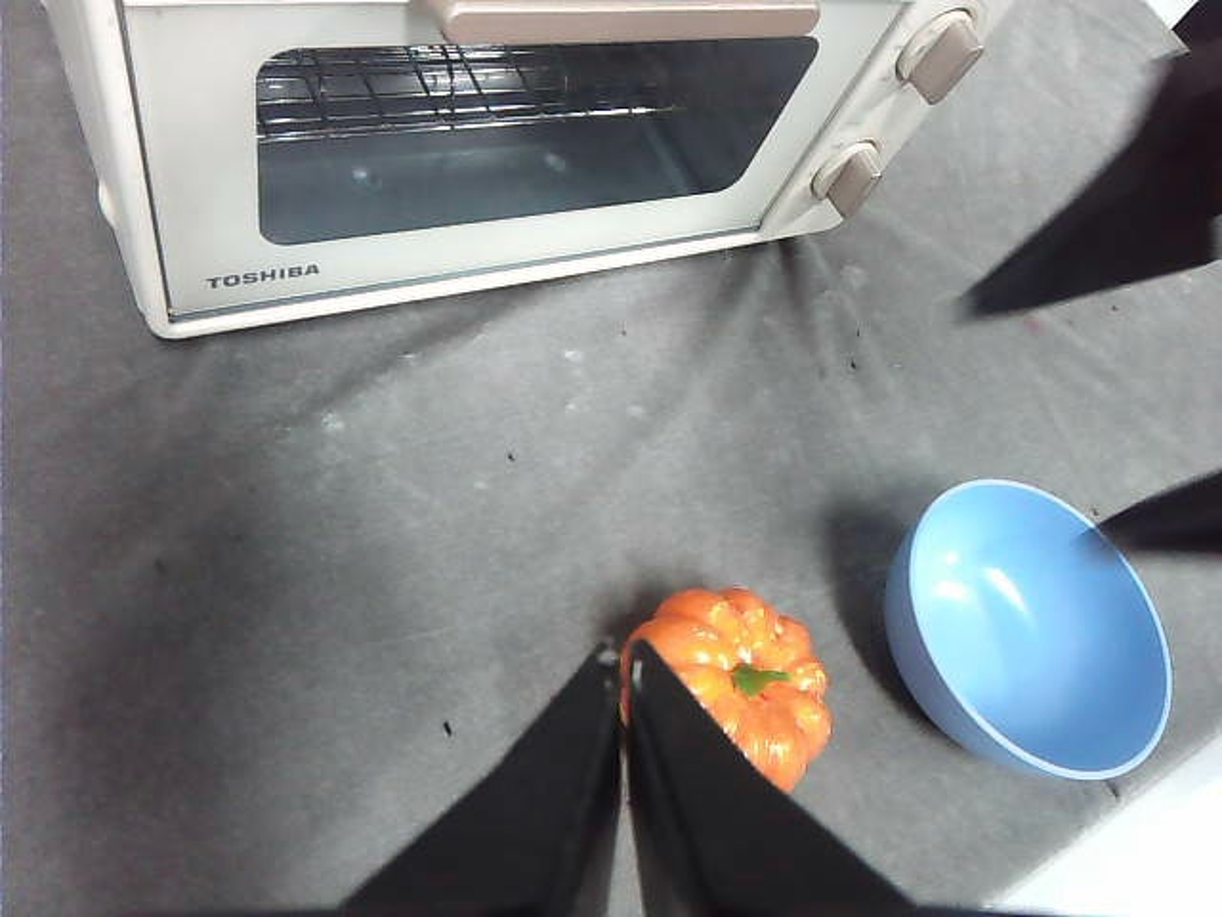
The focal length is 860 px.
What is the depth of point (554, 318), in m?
0.446
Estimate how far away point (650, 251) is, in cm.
45.0
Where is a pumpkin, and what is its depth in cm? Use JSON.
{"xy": [745, 681], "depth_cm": 31.6}
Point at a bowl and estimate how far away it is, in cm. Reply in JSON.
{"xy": [1032, 654], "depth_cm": 43.8}
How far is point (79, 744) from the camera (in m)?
0.292
